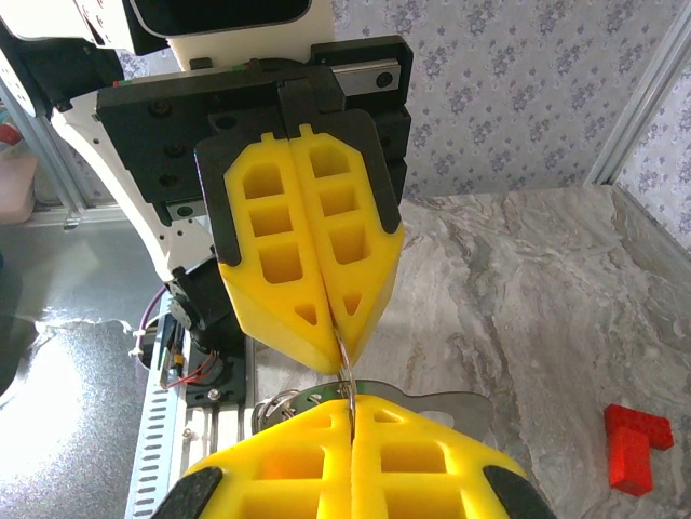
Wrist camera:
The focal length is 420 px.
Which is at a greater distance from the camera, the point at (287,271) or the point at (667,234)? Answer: point at (667,234)
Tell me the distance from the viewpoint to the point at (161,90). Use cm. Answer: 12.2
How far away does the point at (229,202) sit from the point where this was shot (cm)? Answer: 11.3
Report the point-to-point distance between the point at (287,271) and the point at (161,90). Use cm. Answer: 6.5
